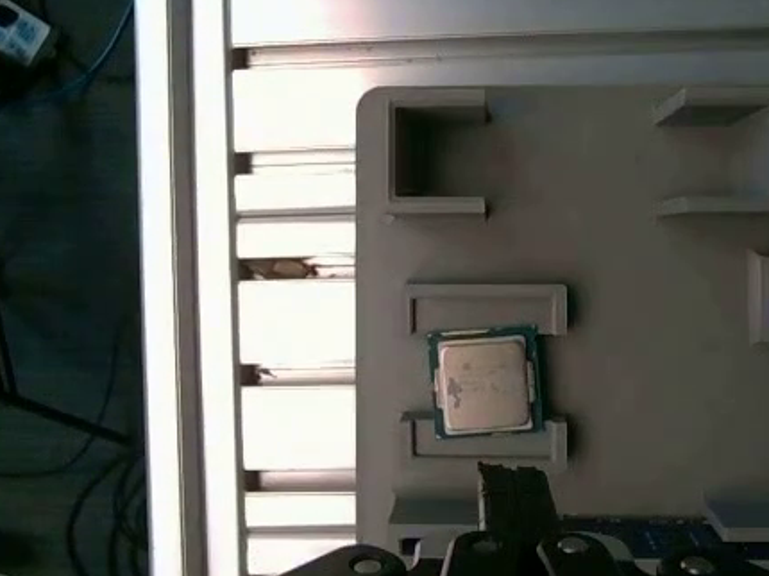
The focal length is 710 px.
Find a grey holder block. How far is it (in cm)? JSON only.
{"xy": [743, 124], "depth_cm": 24.1}
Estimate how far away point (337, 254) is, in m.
0.27
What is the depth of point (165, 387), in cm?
26.5
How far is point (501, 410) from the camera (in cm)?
24.2
